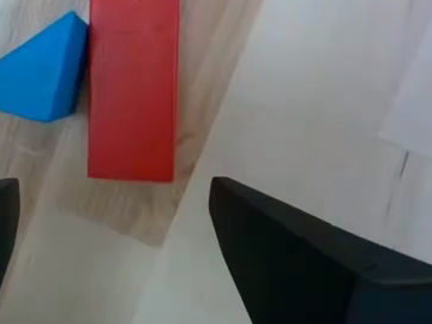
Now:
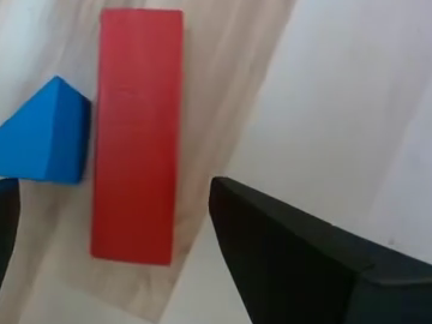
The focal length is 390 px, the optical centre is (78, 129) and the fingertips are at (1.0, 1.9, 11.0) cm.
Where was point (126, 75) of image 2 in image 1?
out of view
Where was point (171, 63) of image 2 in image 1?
out of view
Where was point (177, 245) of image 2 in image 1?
[179, 167]
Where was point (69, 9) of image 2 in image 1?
out of view
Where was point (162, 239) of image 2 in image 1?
[164, 162]
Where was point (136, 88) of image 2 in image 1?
out of view
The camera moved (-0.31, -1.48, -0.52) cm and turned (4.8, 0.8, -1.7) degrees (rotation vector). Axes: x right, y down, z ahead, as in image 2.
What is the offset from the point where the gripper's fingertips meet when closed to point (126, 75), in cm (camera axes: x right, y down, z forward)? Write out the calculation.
Same point in image 1: out of view, so can't triangulate
Estimated depth: about 11.5 cm
Right of the camera = (x - centre x) * depth / focal length = (126 - 78) * 11.5 / 390 = 1.4 cm
Down from the camera = (y - centre y) * depth / focal length = (75 - 129) * 11.5 / 390 = -1.6 cm
From the fingertips = (right, down, depth) - fingertips = (1.4, -1.6, 11.5) - (1.0, 1.9, 11.0) = (0.4, -3.5, 0.5) cm
Between the fingers? no
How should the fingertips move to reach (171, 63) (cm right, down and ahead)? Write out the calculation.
Same point in image 1: out of view, so can't triangulate
Estimated depth: about 11.5 cm
Right of the camera = (x - centre x) * depth / focal length = (171 - 78) * 11.5 / 390 = 2.7 cm
Down from the camera = (y - centre y) * depth / focal length = (63 - 129) * 11.5 / 390 = -1.9 cm
From the fingertips = (right, down, depth) - fingertips = (2.7, -1.9, 11.5) - (1.0, 1.9, 11.0) = (1.7, -3.8, 0.5) cm
Between the fingers? no
